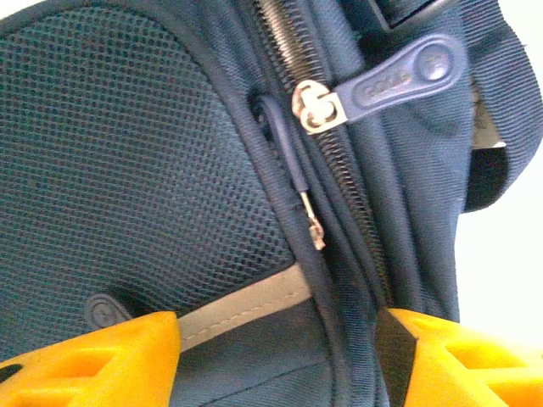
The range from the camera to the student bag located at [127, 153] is 91 mm.
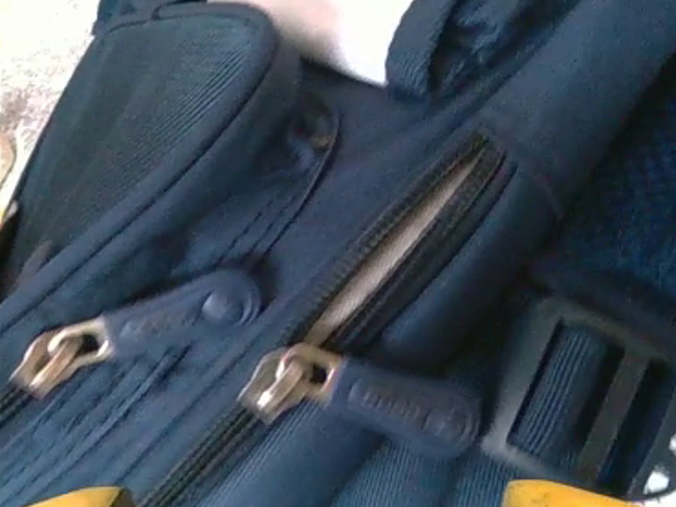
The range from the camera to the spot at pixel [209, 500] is 135 mm.
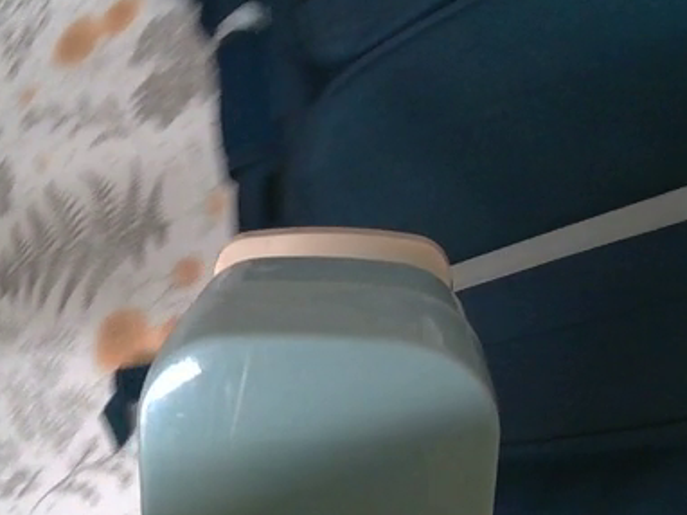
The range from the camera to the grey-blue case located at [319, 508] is 65 mm.
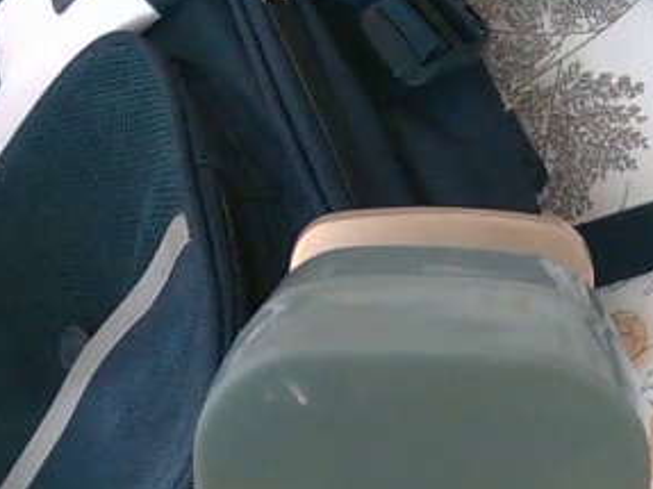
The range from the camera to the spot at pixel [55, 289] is 280 mm.
